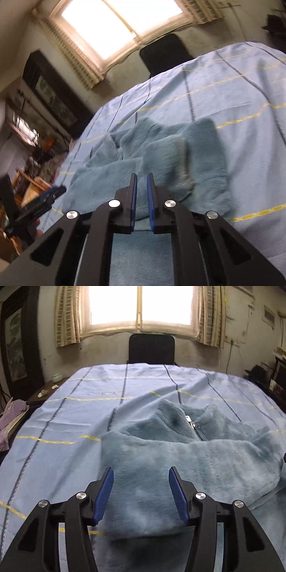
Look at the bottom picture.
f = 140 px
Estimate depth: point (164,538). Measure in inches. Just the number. 4.3
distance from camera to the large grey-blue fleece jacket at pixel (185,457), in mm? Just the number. 174
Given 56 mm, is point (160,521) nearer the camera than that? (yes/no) No.
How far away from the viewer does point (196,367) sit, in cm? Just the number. 124.7
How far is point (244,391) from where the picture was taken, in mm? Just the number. 460
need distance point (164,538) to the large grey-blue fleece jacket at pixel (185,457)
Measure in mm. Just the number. 107
